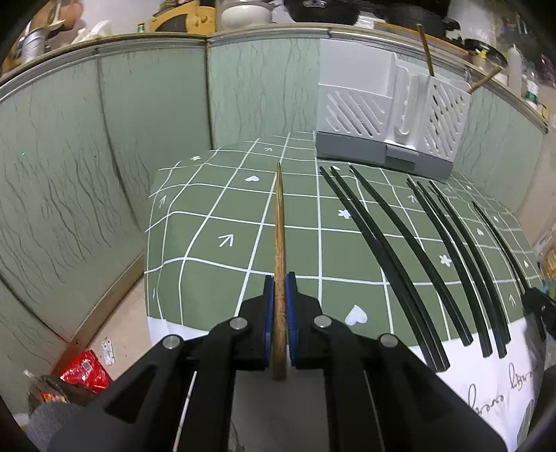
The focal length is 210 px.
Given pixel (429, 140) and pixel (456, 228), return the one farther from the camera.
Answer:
Pixel (429, 140).
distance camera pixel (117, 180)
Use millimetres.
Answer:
462 millimetres.
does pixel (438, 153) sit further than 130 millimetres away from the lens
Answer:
Yes.
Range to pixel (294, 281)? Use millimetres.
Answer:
110 millimetres.
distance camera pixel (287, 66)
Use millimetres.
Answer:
536 millimetres.
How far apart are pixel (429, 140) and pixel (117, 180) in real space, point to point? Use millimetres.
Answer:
709 millimetres.
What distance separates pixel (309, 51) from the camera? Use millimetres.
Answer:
482 millimetres.
